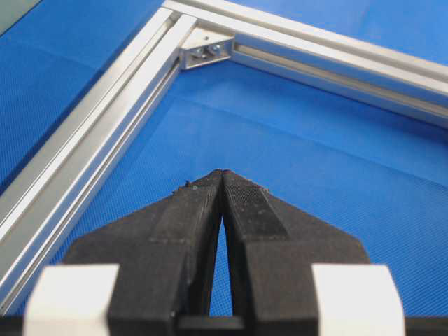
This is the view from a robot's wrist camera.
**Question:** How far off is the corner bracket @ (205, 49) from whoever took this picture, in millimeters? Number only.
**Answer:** 309

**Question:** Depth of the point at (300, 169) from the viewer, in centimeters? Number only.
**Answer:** 27

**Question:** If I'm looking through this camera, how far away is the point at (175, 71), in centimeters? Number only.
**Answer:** 31

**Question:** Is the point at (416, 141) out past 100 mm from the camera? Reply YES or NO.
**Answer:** YES.

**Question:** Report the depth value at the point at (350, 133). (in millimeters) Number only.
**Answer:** 289

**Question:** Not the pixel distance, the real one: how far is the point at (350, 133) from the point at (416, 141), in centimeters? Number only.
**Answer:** 4

